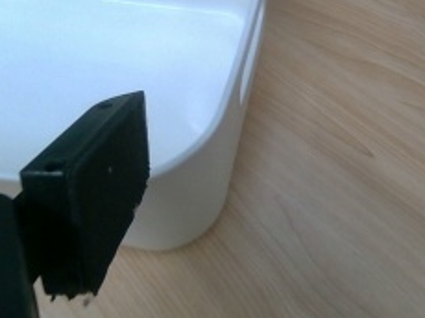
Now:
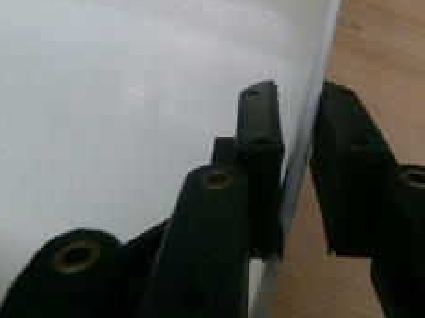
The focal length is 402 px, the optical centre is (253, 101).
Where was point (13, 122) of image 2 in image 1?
hidden
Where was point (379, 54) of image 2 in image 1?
[381, 187]
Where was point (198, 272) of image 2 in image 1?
on the gripper
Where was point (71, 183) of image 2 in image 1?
hidden
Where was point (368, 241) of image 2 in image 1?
on the gripper
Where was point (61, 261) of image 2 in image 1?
on the gripper
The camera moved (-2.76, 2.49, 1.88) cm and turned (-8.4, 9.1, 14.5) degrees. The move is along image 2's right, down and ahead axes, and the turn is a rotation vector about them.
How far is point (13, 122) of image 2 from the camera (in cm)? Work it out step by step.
Same point in image 1: hidden, so can't triangulate
Depth by eye ≈ 19.8 cm
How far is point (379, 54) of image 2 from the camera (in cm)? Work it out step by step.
Same point in image 1: (381, 187)
Lens distortion: small
Without the rotation = (381, 187) rotated by (8.4, -9.1, -14.5) degrees = (322, 100)
Disparity in x = 322 - 379 = -57 px
Pixels from centre = 322 - 253 = 69 px
Depth = (focal length · move right - pixels from centre · move ahead) / disparity = (402 · (-2.76) - 69 · 1.88) / (-57) = (-1109.52 - 129.72) / (-57) = -1239.24 / (-57) = 21.7 cm
